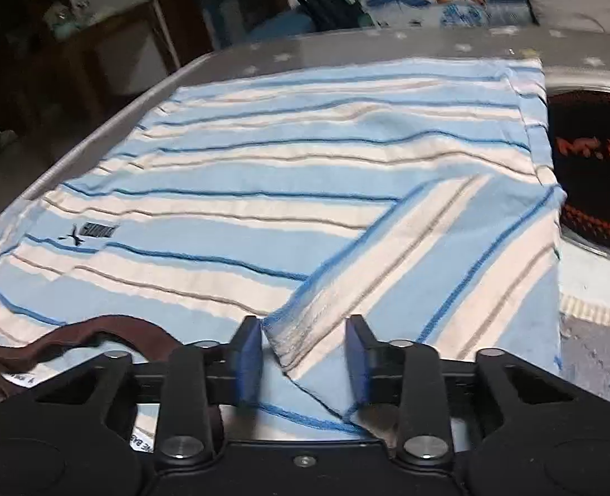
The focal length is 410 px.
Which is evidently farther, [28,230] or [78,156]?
[78,156]

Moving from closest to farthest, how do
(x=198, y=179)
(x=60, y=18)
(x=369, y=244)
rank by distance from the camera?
(x=369, y=244), (x=198, y=179), (x=60, y=18)

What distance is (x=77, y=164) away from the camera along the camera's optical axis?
0.448 metres

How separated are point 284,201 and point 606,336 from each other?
200mm

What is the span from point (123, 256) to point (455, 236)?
203 mm

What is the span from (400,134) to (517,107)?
0.102m

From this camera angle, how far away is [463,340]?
0.508 feet

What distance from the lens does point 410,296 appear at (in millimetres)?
179

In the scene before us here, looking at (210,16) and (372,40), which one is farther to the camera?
(210,16)

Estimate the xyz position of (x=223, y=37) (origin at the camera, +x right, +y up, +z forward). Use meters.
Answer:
(-0.669, 1.701, 3.022)

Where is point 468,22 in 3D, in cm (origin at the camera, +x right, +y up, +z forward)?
(66.7, 91.2, 142.0)

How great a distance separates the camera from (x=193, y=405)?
7.1cm

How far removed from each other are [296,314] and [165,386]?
0.113 m

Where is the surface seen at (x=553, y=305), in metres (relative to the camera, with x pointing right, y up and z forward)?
(0.105, -0.026, 0.153)

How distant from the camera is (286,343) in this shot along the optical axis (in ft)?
0.585

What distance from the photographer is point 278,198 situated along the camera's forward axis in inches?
10.54

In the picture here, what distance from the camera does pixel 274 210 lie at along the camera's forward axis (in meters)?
0.257

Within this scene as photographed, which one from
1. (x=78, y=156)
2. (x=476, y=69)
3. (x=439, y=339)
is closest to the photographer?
(x=439, y=339)

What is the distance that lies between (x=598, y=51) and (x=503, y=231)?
0.394m

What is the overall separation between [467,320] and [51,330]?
232 mm

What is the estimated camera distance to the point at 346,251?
21.1cm

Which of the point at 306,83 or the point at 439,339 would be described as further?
the point at 306,83

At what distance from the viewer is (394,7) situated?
1.484 m
